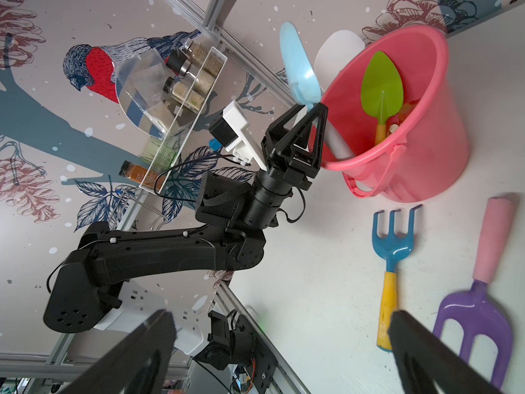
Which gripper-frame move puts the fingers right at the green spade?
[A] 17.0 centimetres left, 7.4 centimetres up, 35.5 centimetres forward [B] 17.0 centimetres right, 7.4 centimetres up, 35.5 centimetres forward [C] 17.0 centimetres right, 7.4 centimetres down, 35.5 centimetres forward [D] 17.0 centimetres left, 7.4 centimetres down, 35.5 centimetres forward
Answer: [B]
